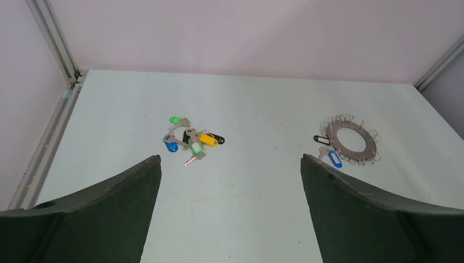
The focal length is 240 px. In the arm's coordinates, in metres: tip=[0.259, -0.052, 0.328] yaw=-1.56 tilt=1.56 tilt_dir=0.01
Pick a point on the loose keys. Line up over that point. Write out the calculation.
Loose keys: pixel (191, 143)
Spot straight below the gripper: below the image
Offset right in the image ≈ -0.048 m
Offset up in the image ≈ 0.244 m
Image right, in the arm's axes = (cos(yaw), sin(yaw)) = (cos(-1.56), sin(-1.56)) = (0.011, -1.000)
Image up, in the arm's axes = (-sin(yaw), cos(yaw)) = (1.000, 0.011)
Move = offset right * image right + offset up * image up = -0.048 * (0.011, -1.000) + 0.244 * (1.000, 0.011) = (0.243, 0.051) m
Target = tip + move = (0.259, -0.052) + (0.243, 0.051) = (0.502, -0.001) m
Distance to move = sqrt(0.243^2 + 0.051^2) = 0.248 m
Lined up to begin with (within 0.02 m)? 0.248 >= 0.02, so no
